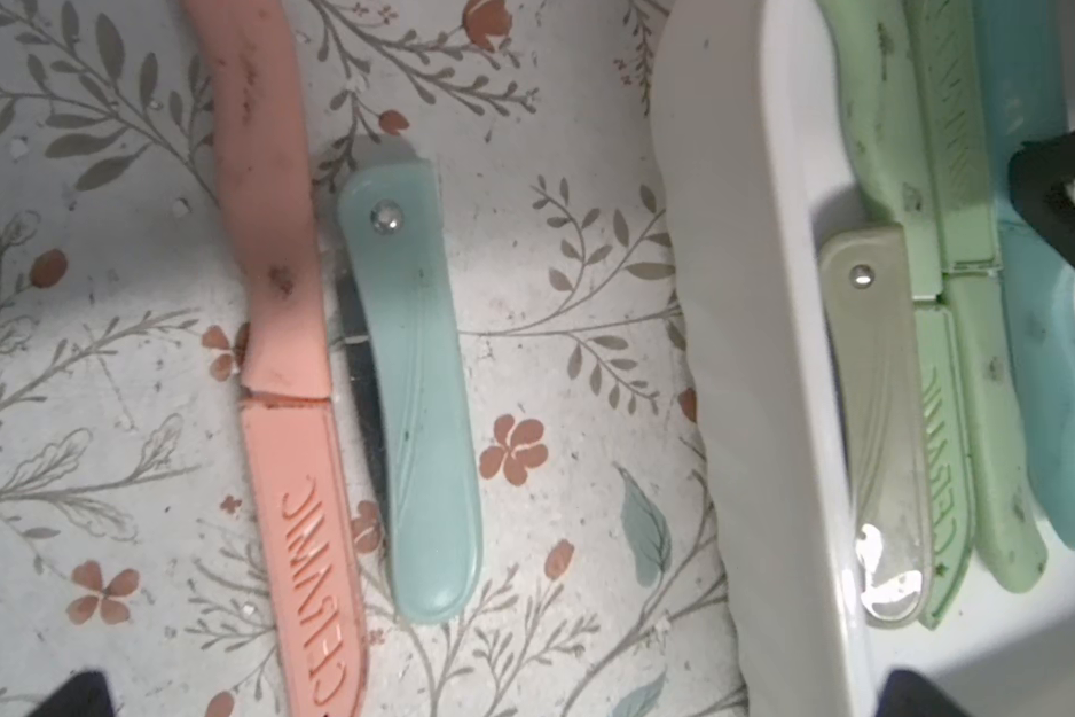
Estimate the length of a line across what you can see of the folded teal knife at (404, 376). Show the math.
Physical span ≈ 9.7 cm
Opposite edges: (374, 155), (438, 625)
Span in pixels = √((438 - 374)² + (625 - 155)²) = 474 px
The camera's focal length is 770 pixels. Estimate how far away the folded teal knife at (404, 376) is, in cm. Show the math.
Depth = focal length × physical span / span in pixels = 770 × 9.7 / 474 = 15.8 cm
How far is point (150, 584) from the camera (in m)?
0.163
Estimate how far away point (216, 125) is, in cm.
15.3
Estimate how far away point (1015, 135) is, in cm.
19.9
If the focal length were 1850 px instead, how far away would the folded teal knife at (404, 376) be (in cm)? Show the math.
Depth = focal length × physical span / span in pixels = 1850 × 9.7 / 474 = 37.9 cm
